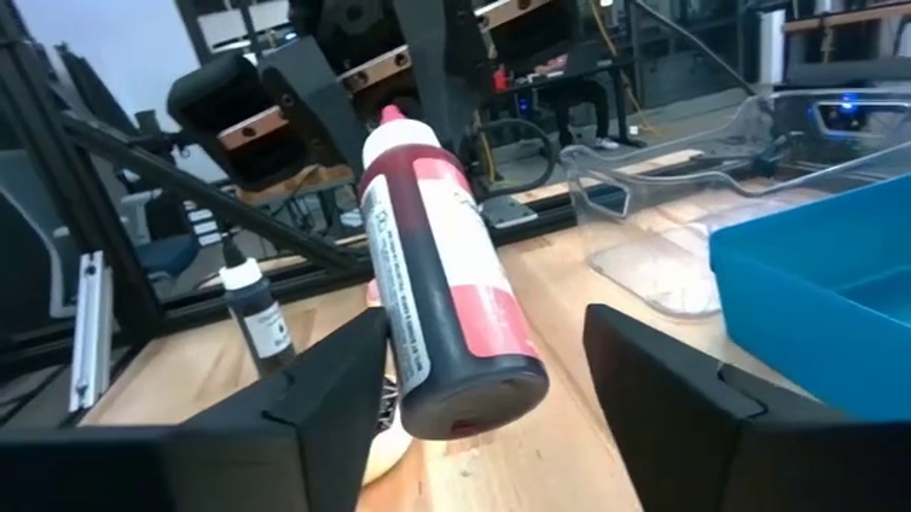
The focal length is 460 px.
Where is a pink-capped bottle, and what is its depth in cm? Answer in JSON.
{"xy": [473, 376], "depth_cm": 9.0}
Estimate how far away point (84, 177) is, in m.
0.432
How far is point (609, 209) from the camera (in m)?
0.371
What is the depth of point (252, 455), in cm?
4.6
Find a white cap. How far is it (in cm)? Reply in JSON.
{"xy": [242, 276], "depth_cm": 34.3}
